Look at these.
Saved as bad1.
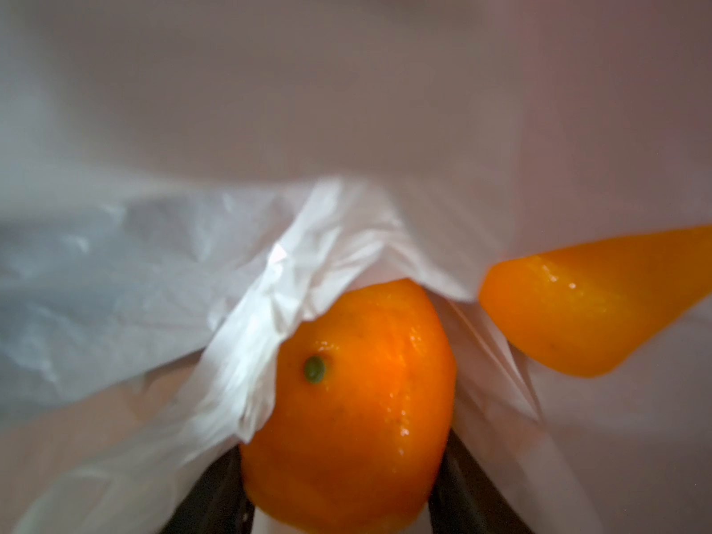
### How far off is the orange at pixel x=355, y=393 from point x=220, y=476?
approx. 1.4 inches

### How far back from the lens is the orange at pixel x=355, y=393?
approx. 3.0 inches

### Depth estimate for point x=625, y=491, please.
approx. 3.7 inches

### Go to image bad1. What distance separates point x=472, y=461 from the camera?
approx. 2.9 inches

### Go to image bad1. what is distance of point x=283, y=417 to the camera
approx. 3.0 inches

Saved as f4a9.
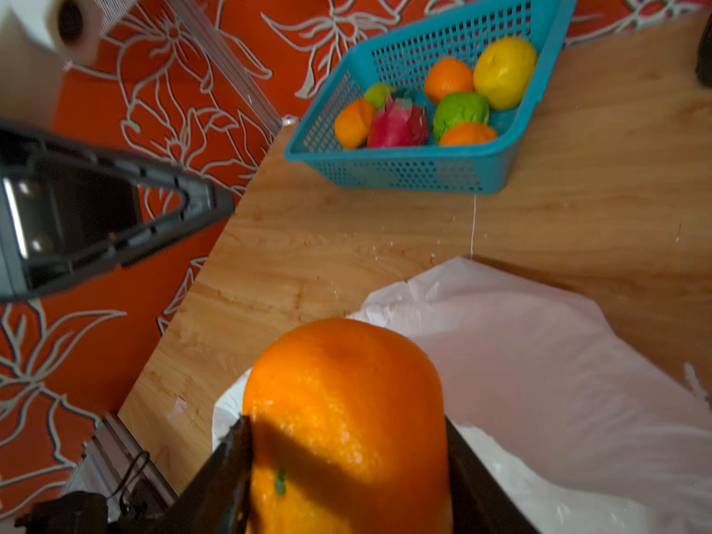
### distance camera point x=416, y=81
approx. 20.6 inches

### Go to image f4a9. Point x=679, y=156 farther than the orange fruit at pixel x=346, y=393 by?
approx. 8.9 inches

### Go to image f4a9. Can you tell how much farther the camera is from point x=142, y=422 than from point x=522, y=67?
approx. 5.2 inches

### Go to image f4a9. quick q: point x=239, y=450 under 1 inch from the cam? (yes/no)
no

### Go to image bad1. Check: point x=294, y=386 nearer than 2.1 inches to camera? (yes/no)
no

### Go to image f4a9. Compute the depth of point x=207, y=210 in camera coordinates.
approx. 5.5 inches

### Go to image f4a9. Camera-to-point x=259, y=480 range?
approx. 3.1 inches

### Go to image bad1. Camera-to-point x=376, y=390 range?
approx. 3.0 inches

